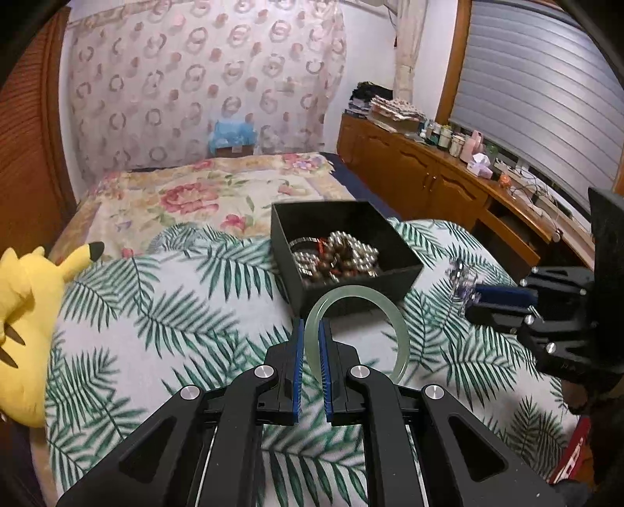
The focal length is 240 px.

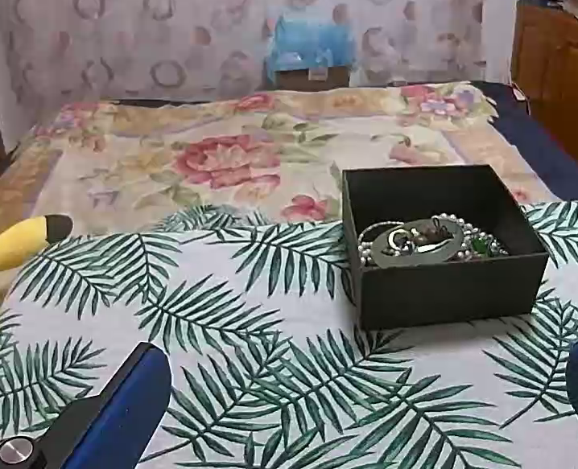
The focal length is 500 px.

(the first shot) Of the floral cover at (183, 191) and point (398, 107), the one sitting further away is point (398, 107).
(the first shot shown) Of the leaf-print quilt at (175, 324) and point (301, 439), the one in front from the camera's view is point (301, 439).
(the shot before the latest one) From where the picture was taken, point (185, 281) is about 0.23 m away.
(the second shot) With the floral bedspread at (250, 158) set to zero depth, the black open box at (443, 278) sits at -0.88 m.
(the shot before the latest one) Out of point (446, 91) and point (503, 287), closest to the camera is point (503, 287).
